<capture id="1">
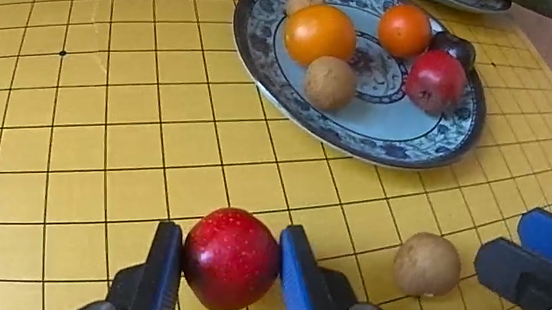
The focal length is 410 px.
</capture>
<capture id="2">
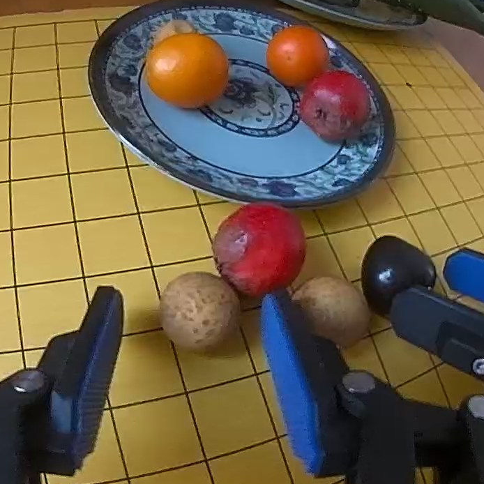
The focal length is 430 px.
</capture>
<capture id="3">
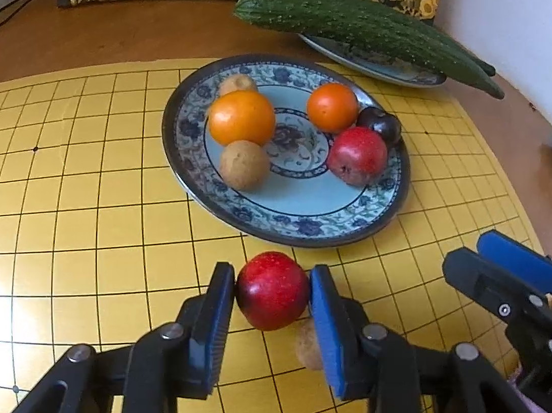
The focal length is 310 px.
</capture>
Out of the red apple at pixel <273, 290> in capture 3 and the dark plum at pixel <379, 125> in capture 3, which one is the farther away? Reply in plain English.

The more distant is the dark plum.

